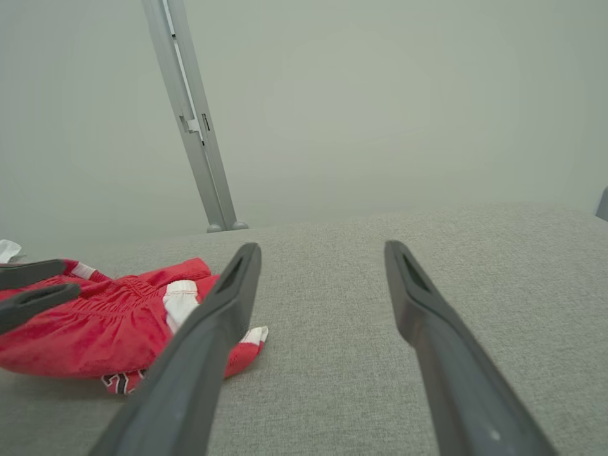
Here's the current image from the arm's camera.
- depth margin the surface at (20, 185) over the shorts at (95, 316): 0.525 meters.
- nearer to lens (the surface at (161, 380) / the surface at (258, 107)): The surface at (161, 380).
- lens-to-surface at (564, 301) distance: 0.260 meters.
- depth at the surface at (463, 248): 0.347 meters.
- depth of the surface at (413, 147): 0.697 meters.
- the surface at (477, 92) distance to camera: 0.641 meters.
